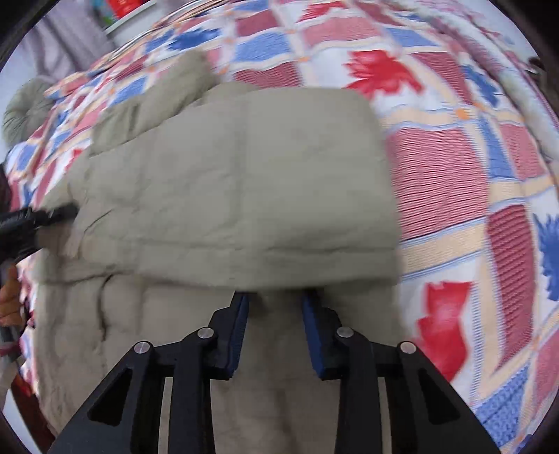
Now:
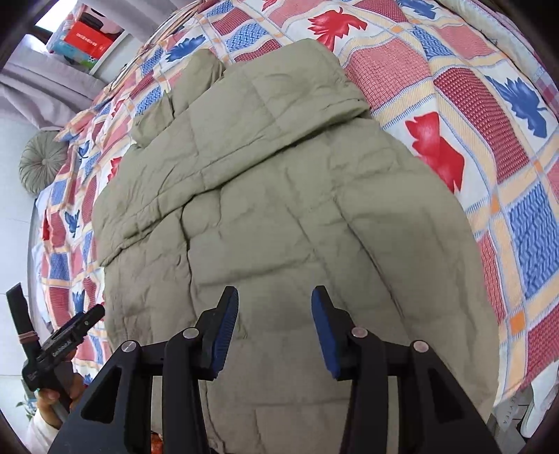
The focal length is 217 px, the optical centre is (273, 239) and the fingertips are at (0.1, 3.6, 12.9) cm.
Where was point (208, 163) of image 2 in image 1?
[138, 238]
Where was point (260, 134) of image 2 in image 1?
[211, 239]
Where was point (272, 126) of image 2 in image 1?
[233, 231]
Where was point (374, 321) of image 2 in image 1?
out of view
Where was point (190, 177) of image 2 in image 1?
[117, 241]
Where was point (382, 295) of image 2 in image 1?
out of view
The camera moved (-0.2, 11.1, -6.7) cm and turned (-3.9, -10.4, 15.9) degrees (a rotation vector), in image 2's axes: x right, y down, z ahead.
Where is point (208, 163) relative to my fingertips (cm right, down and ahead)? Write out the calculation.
In image 1: (138, 238)
Lens distortion: too large to triangulate
Depth ≈ 22.8 cm
Right of the camera ≈ -7.5 cm
Down from the camera ≈ -8.6 cm
From the fingertips = (right, down, depth) - fingertips = (-7.5, -8.6, 22.8) - (0.1, 3.6, 12.9) = (-7.6, -12.2, 9.9) cm
Would closing now pinch that exact spot? no
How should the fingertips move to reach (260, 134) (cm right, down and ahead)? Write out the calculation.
In image 1: (211, 239)
Lens distortion: too large to triangulate
Depth ≈ 20.3 cm
Right of the camera ≈ -1.3 cm
Down from the camera ≈ -10.8 cm
From the fingertips = (right, down, depth) - fingertips = (-1.3, -10.8, 20.3) - (0.1, 3.6, 12.9) = (-1.4, -14.4, 7.4) cm
Would closing now pinch that exact spot? no
